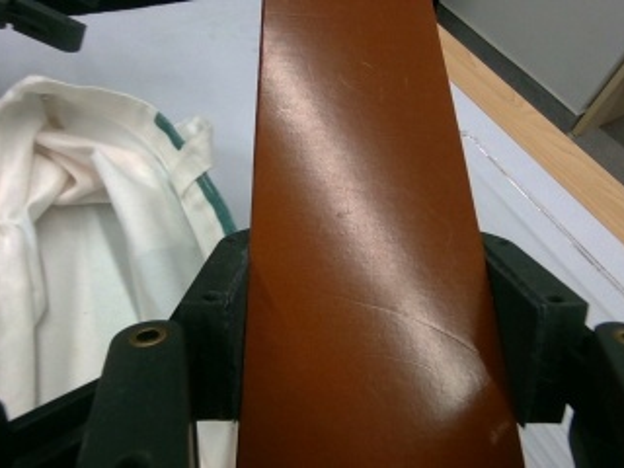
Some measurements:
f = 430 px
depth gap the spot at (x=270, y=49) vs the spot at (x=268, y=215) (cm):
3
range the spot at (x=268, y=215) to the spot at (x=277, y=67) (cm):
5
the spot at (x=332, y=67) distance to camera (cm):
11
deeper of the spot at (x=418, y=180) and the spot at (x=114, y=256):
spot at (x=114, y=256)
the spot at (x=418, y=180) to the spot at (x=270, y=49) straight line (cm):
6
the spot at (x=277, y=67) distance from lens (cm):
11
